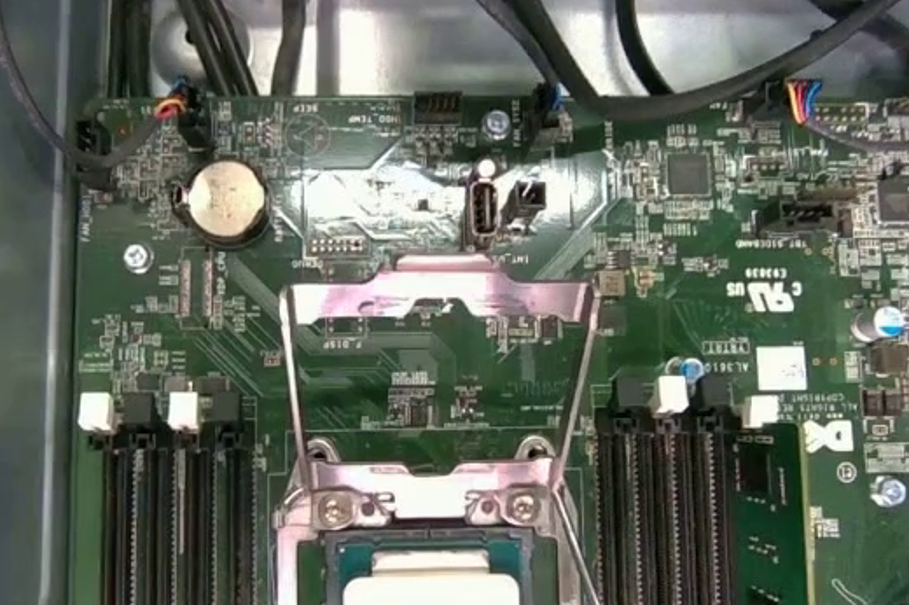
For my lab report, what is the width of the coin battery?
Answer:
2.2 centimeters
Based on this photo, what's the distance between the cpu cover located at column 437, row 285 and the coin battery located at column 226, row 200?
Answer:
5.8 centimeters
Where along the depth axis is the cpu cover, counting from the camera?
Answer:
18.1 centimeters
Depth to the coin battery, please.
Answer:
17.6 centimeters
